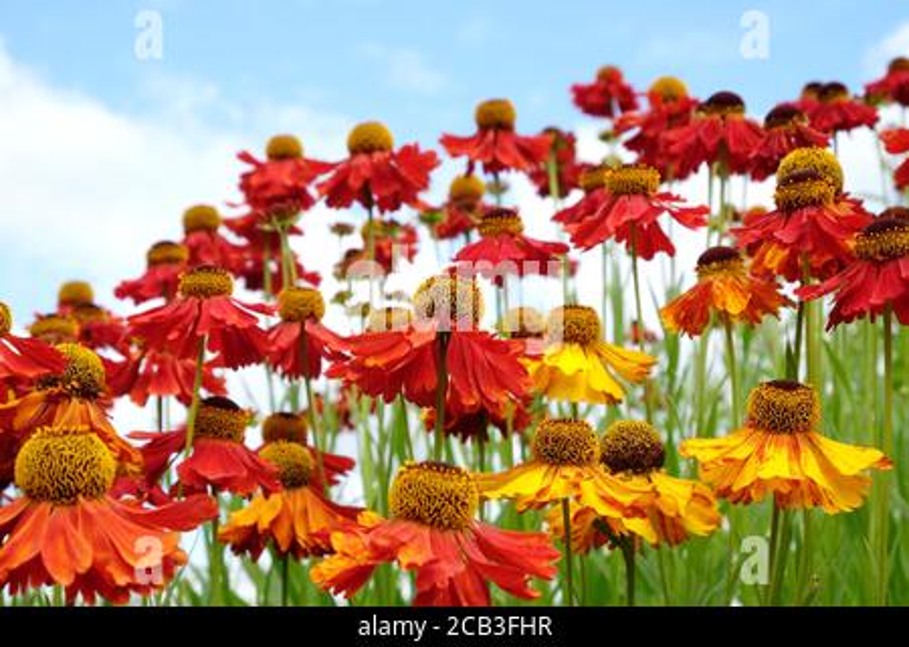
the orange flower seen at column 437, row 544 maximum length = 4.9 cm
true width of the pollen-covered disc floret seen at column 65, row 466 = 2.3 cm
length estimate for the yellow flower seen at column 786, row 455 = 5.3 cm
the orange flower seen at column 437, row 544/the yellow flower seen at column 786, row 455 farther from lens = the yellow flower
